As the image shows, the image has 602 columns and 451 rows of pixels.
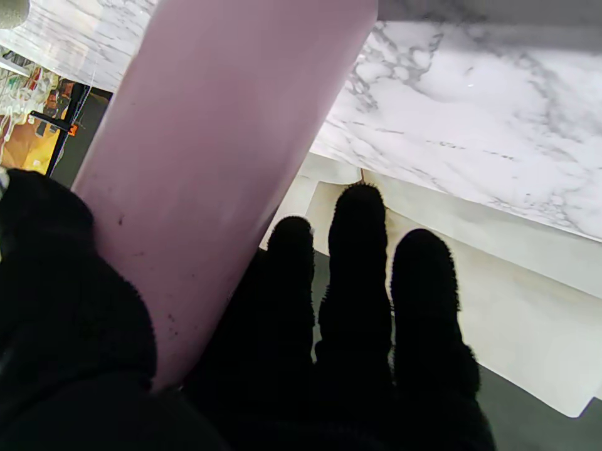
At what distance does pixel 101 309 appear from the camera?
61 millimetres

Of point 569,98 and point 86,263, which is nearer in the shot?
point 86,263

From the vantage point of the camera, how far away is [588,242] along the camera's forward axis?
41.9cm

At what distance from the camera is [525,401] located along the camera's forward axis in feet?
1.487

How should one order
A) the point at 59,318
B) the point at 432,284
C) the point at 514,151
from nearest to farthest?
the point at 59,318 → the point at 432,284 → the point at 514,151

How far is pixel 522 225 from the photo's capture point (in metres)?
0.451

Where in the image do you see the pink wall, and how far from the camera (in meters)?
(216, 157), 0.090 meters

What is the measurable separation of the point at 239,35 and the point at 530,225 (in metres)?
0.467

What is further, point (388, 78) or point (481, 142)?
point (481, 142)

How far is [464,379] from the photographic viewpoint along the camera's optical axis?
10.3 cm

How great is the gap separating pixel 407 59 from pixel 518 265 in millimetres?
406

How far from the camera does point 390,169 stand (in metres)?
0.361

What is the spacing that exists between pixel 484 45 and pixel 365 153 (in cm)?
21.4

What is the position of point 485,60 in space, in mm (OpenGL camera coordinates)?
(67, 61, -135)

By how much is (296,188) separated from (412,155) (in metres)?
0.332

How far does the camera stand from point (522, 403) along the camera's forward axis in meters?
0.454

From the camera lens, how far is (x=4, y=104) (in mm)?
1632

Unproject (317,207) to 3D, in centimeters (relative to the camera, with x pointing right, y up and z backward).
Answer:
(2.6, 3.1, -58.8)
